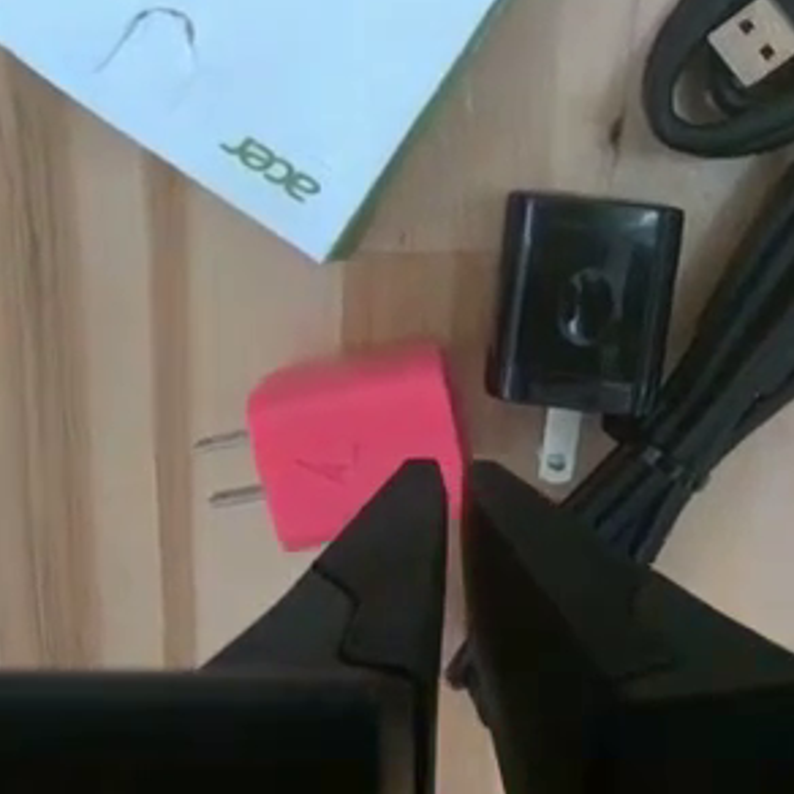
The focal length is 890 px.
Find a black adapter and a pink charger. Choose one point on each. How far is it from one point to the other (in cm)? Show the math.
Black adapter: at (583, 305), depth ≈ 15.9 cm
Pink charger: at (343, 450), depth ≈ 16.6 cm
Offset in the image plane ≈ 5.1 cm
Depth offset = 16.6 − 15.9 = 0.7 cm
Distance = √(offset in the image plane² + depth offset²) = √(5.1² + 0.7²) = 5.1 cm
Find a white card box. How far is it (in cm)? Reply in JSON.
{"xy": [286, 9], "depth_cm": 16.7}
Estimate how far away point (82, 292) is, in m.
0.200
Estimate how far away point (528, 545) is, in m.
0.081
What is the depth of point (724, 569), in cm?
19.7
